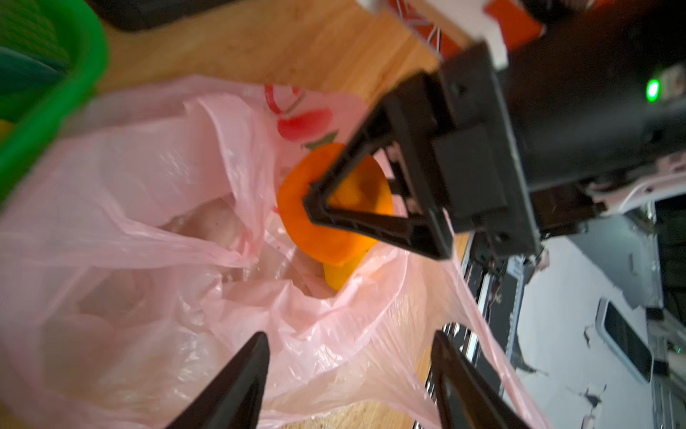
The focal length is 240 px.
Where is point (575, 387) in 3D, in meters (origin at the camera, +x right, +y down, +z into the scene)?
(0.378, 0.284, 0.401)

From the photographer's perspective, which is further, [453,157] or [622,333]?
[622,333]

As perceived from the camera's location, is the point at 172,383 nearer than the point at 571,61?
No

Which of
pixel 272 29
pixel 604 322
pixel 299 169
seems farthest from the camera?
pixel 604 322

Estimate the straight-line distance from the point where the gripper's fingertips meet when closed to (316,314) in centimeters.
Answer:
10.5

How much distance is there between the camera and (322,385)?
19.1 cm

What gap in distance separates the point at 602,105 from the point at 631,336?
0.703 metres

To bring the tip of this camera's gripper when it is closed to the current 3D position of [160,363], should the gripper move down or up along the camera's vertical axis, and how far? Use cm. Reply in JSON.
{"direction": "down", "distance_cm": 4.7}

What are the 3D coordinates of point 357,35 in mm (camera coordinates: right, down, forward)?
(15, -282, 425)

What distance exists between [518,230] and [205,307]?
8.31 inches

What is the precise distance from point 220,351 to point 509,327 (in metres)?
0.411

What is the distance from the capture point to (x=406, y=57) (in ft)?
1.504

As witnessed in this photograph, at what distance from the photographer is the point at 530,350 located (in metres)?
0.385

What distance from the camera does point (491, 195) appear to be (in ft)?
0.253

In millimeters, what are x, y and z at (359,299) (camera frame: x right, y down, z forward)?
(10, 76, 211)

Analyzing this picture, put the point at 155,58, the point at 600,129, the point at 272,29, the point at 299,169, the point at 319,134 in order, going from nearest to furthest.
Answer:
the point at 600,129 → the point at 299,169 → the point at 319,134 → the point at 155,58 → the point at 272,29

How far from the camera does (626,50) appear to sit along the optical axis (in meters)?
0.071

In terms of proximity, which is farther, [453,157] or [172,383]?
[172,383]

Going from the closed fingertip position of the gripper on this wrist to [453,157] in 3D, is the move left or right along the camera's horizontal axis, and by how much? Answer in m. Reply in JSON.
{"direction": "right", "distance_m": 0.034}

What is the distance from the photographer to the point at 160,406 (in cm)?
15.0

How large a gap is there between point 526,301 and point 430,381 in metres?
0.228

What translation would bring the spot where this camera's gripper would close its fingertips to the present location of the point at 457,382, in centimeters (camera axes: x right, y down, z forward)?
(3.3, -0.2, -2.3)

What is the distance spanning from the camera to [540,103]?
0.266 ft

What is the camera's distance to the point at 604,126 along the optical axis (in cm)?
7.6

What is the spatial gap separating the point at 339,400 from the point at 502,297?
0.324 metres

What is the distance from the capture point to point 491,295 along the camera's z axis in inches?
15.10
